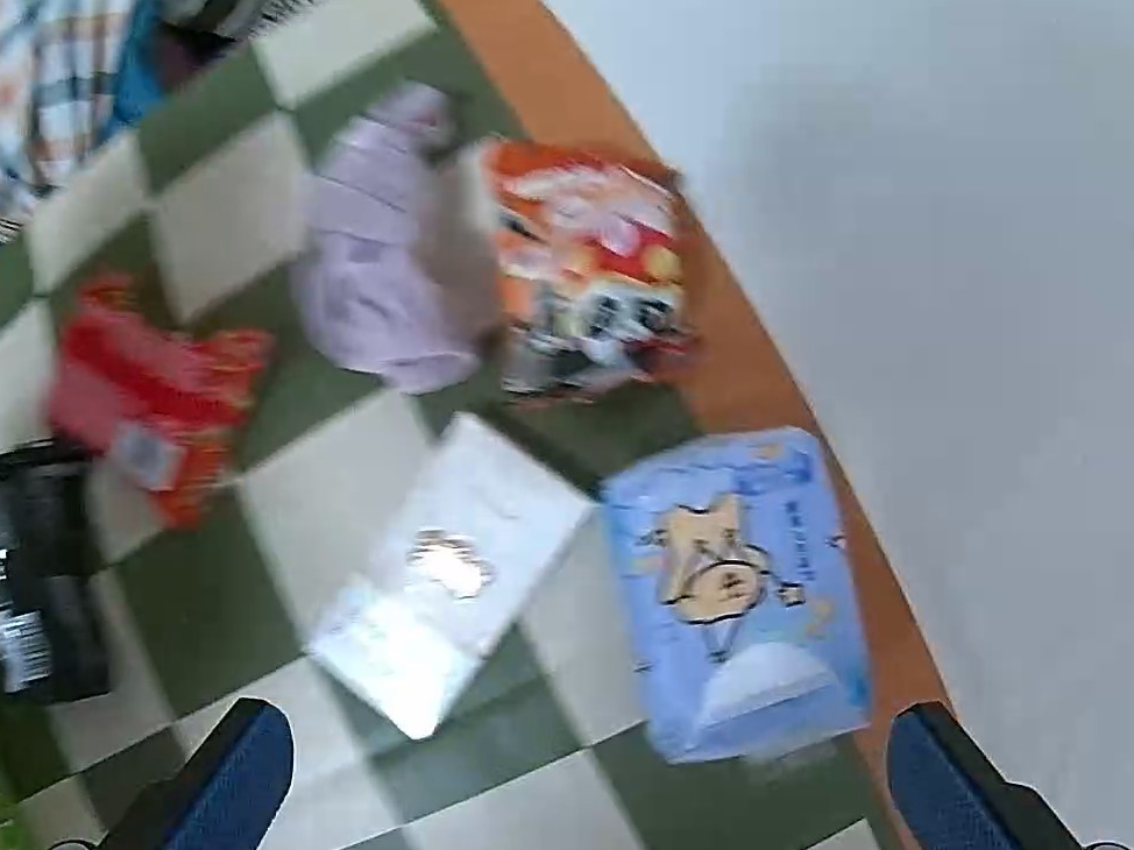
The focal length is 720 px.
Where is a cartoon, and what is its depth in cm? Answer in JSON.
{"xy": [739, 596], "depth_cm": 19.5}
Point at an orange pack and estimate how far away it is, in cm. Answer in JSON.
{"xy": [594, 253], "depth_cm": 19.2}
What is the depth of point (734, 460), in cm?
20.0
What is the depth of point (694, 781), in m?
0.22
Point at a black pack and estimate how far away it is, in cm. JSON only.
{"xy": [41, 579], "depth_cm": 23.5}
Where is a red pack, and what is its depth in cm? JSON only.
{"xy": [151, 392], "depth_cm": 22.3}
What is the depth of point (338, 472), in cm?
24.1
